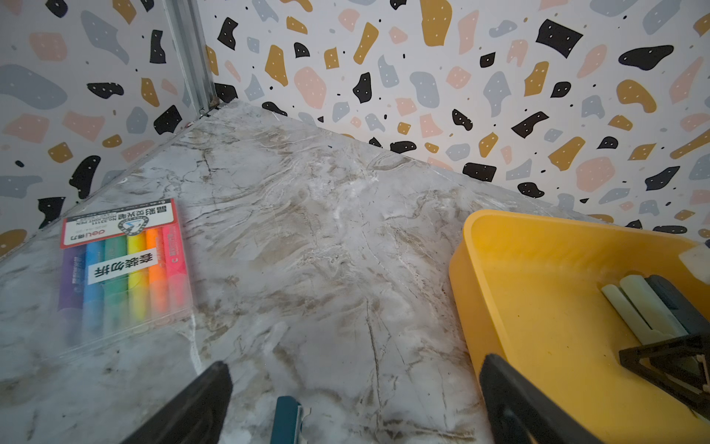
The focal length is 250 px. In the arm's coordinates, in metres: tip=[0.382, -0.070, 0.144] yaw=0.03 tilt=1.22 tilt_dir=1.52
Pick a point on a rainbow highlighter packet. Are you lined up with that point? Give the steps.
Rainbow highlighter packet: pixel (124, 293)
Going straight down, the gripper lands at: (318, 424)
Gap right in the image ~ -0.172 m
Gap up in the image ~ 0.080 m
Image right, in the arm's axes = (cos(yaw), sin(yaw)) = (cos(0.03), sin(0.03)) = (1.000, 0.030)
Image up, in the arm's axes = (-sin(yaw), cos(yaw)) = (-0.030, 1.000)
Move = gap right * image right + gap up * image up = -0.172 * (1.000, 0.030) + 0.080 * (-0.030, 1.000) = (-0.174, 0.075) m
Target = tip + move = (0.382, -0.070) + (-0.174, 0.075) = (0.208, 0.005) m
Length of the move = sqrt((-0.174)**2 + 0.075**2) = 0.189 m
Lined up (within 0.02 m)? 0.189 >= 0.02, so no
